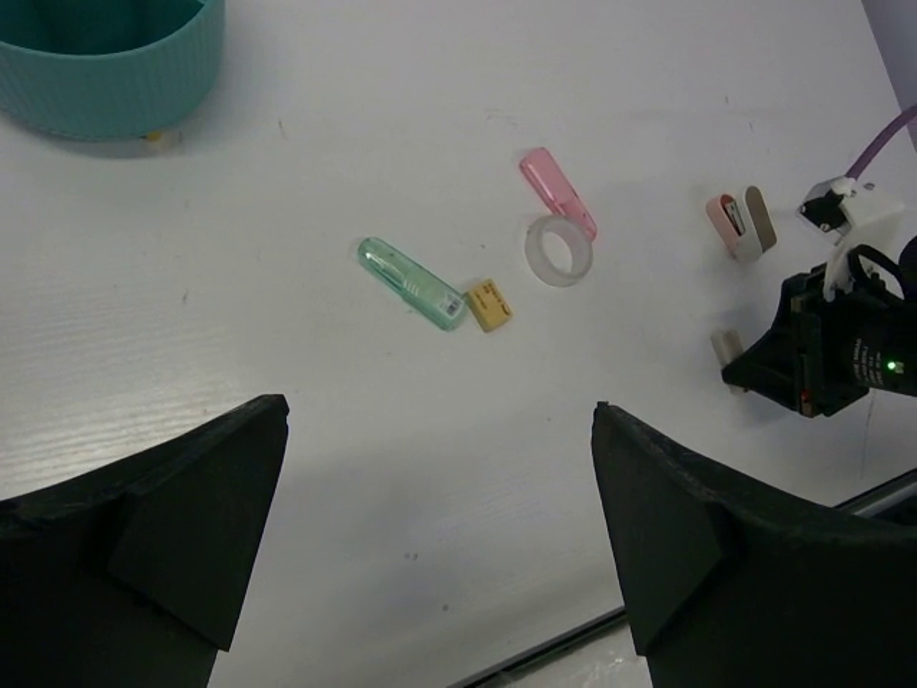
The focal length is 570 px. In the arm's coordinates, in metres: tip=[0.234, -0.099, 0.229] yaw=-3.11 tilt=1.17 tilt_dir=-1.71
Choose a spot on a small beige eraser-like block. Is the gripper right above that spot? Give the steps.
Small beige eraser-like block: pixel (489, 307)
Going straight down, the gripper lands at: (318, 459)
Gap right in the image ≈ 0.109 m
Gap up in the image ≈ 0.109 m
Image right, in the arm's axes = (cos(yaw), sin(yaw)) = (cos(-3.11), sin(-3.11)) = (-1.000, -0.032)
Image up, in the arm's axes = (-sin(yaw), cos(yaw)) = (0.032, -1.000)
Move = gap right · image right + gap up · image up = 0.109 · (-1.000, -0.032) + 0.109 · (0.032, -1.000) = (-0.106, -0.112) m
Target = tip + move = (0.234, -0.099) + (-0.106, -0.112) = (0.128, -0.211) m
Length of the move = √((-0.106)² + (-0.112)²) = 0.154 m
Lined up (within 0.02 m)? 0.154 ≥ 0.02, so no
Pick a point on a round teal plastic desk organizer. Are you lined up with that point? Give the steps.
Round teal plastic desk organizer: pixel (90, 68)
Going straight down, the gripper lands at: (318, 459)
Gap right in the image ≈ -0.130 m
Gap up in the image ≈ 0.171 m
Image right, in the arm's axes = (cos(yaw), sin(yaw)) = (cos(-3.11), sin(-3.11)) = (-1.000, -0.032)
Image up, in the arm's axes = (-sin(yaw), cos(yaw)) = (0.032, -1.000)
Move = gap right · image right + gap up · image up = -0.130 · (-1.000, -0.032) + 0.171 · (0.032, -1.000) = (0.135, -0.167) m
Target = tip + move = (0.234, -0.099) + (0.135, -0.167) = (0.369, -0.266) m
Length of the move = √(0.135² + (-0.167)²) = 0.215 m
Lined up (within 0.02 m)? 0.215 ≥ 0.02, so no
